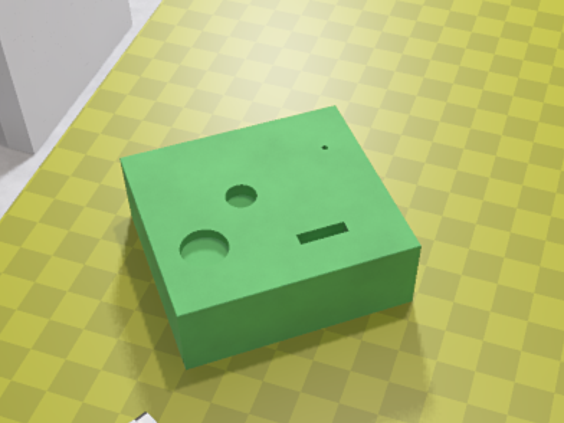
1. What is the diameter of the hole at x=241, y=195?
24 mm
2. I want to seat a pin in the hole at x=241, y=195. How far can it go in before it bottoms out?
11 mm
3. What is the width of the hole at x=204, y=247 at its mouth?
35 mm
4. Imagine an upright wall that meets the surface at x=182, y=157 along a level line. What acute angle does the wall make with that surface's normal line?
0°
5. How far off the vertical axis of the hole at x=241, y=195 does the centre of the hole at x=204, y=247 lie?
56 mm
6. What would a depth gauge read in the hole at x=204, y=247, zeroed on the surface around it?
8 mm
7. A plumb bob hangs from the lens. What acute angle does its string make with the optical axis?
43°
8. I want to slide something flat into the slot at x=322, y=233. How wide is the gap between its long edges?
10 mm
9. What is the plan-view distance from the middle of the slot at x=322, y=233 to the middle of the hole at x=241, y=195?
69 mm
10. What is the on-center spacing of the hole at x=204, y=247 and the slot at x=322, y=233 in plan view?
84 mm
